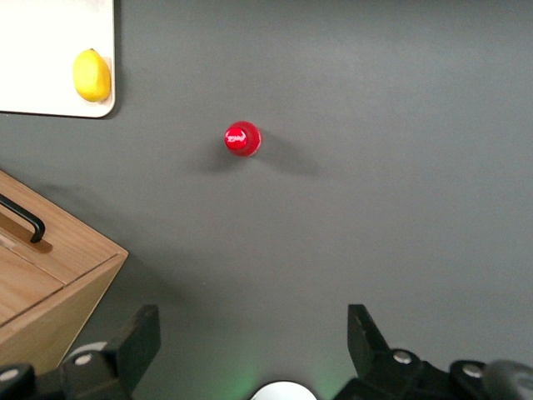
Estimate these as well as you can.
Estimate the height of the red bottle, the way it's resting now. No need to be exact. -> Roughly 19 cm.
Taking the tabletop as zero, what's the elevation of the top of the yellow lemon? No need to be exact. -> Roughly 5 cm.
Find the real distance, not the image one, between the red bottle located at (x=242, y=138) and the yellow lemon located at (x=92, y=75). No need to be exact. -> Roughly 31 cm.
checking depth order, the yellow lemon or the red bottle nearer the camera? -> The red bottle.
